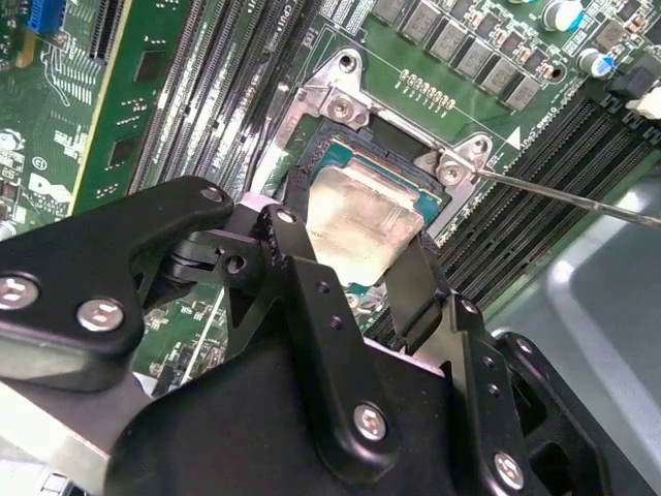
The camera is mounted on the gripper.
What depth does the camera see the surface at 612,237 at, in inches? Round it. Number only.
6
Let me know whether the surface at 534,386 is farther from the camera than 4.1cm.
Yes
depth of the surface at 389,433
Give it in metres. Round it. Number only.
0.06
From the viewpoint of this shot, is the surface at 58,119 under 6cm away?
No
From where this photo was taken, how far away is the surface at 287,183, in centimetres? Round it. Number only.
14
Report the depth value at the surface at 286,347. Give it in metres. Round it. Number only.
0.08
